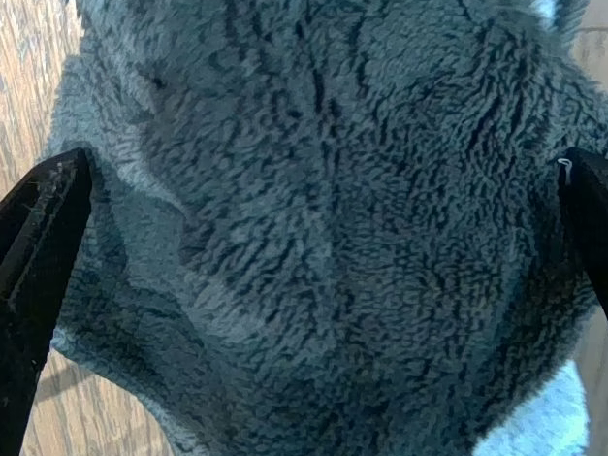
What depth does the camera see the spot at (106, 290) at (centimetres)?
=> The camera is 12 cm from the spot at (106, 290).
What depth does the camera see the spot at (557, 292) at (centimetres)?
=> The camera is 12 cm from the spot at (557, 292).
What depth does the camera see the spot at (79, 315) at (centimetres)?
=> The camera is 13 cm from the spot at (79, 315).
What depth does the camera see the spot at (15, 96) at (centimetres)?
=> The camera is 13 cm from the spot at (15, 96).
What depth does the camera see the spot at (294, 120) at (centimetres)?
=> The camera is 10 cm from the spot at (294, 120).
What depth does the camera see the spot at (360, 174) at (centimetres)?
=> The camera is 11 cm from the spot at (360, 174).
